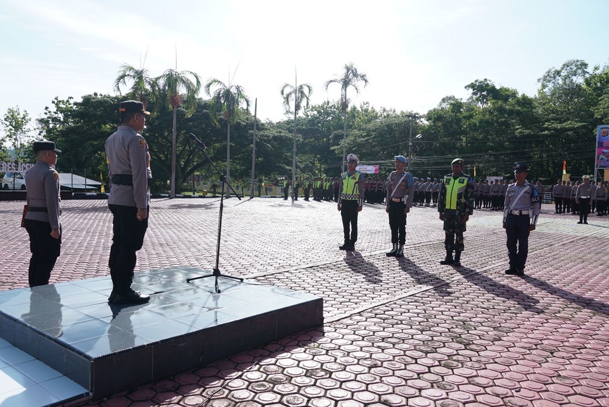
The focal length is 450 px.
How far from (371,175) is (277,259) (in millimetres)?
50280

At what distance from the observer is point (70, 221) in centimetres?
1452

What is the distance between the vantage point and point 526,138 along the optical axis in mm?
47406

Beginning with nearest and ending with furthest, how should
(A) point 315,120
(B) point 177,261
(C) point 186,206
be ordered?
(B) point 177,261 → (C) point 186,206 → (A) point 315,120

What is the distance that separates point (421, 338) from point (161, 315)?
2.41 meters

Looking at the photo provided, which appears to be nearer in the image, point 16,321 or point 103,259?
point 16,321

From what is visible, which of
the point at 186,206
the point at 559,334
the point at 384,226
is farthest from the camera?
the point at 186,206

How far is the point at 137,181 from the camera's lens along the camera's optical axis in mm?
4215

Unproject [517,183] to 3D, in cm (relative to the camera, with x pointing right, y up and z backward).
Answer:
(374, 36, -790)

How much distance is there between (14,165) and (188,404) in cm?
3818

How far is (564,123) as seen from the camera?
44.9 m

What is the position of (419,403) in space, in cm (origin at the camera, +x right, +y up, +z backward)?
(78, -135, -303)

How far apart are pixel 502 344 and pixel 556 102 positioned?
62218 millimetres

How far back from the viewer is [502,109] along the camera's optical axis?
49.5 meters

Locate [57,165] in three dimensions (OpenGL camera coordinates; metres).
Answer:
(-22.97, 3.54, -41.84)

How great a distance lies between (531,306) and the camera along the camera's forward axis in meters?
5.62

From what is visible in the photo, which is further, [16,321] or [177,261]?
[177,261]

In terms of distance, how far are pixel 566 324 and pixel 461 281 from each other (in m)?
2.09

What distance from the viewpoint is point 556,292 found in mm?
6387

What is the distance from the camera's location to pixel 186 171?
4684 cm

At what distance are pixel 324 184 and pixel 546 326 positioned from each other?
33792 mm

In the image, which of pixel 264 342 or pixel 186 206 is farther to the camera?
pixel 186 206

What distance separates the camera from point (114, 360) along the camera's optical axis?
308 centimetres
